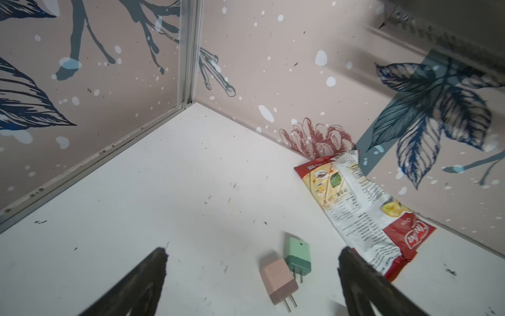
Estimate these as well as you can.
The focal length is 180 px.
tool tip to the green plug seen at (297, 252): 24.9 cm
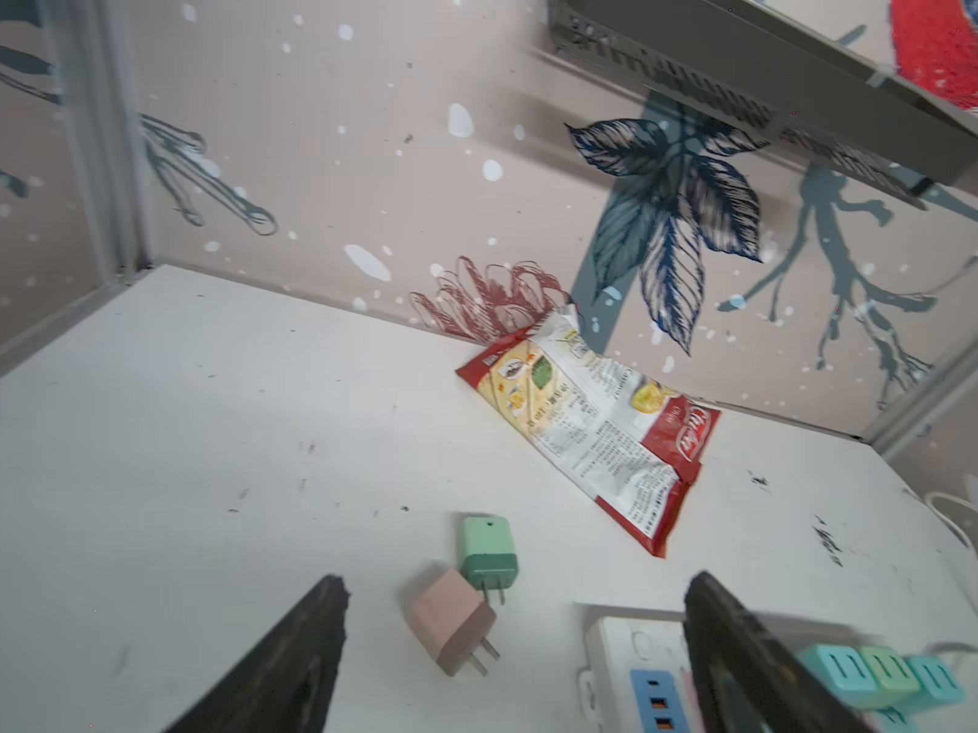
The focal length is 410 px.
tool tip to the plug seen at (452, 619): 21.1 cm
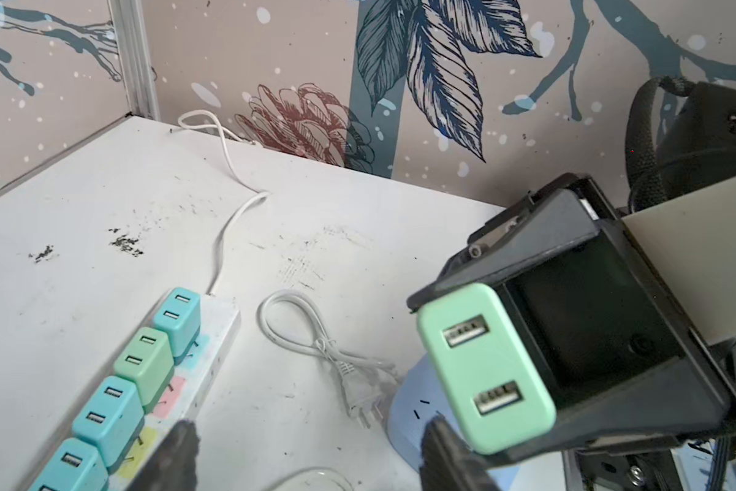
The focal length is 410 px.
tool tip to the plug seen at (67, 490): 22.6 cm
